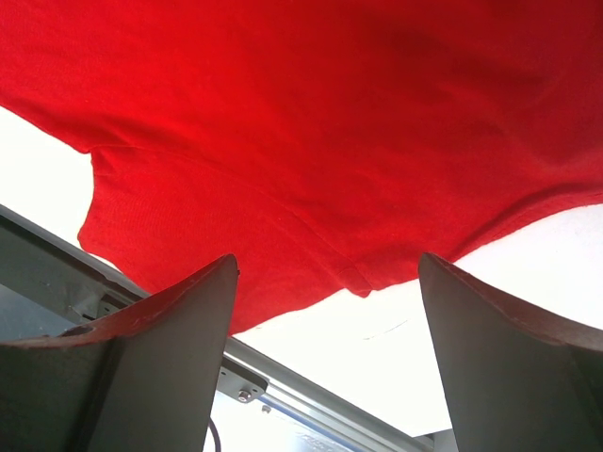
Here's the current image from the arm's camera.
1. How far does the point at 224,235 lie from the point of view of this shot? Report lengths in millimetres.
257 mm
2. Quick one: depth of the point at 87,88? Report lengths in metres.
0.205 m
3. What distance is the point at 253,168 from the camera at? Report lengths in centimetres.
20.8 cm
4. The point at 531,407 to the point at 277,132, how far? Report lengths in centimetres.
15.6 cm
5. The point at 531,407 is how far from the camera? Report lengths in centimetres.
7.3 cm
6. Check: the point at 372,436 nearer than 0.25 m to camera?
no
